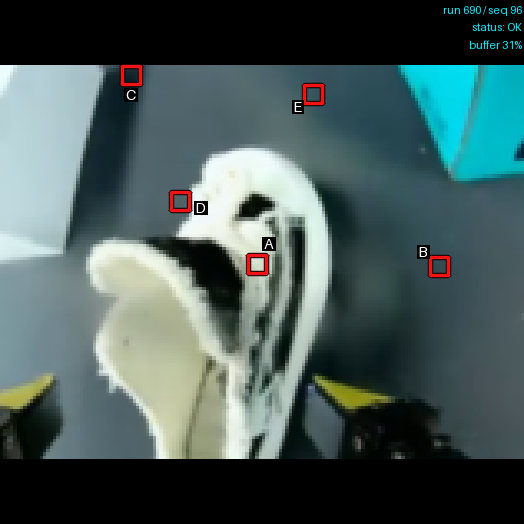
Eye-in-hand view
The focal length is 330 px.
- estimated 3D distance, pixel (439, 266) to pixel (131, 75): 42.3 centimeters
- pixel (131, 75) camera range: 37.9 centimeters
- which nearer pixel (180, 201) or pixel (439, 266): pixel (439, 266)
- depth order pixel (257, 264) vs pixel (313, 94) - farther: pixel (313, 94)
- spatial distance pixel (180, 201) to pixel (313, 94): 16.1 centimeters
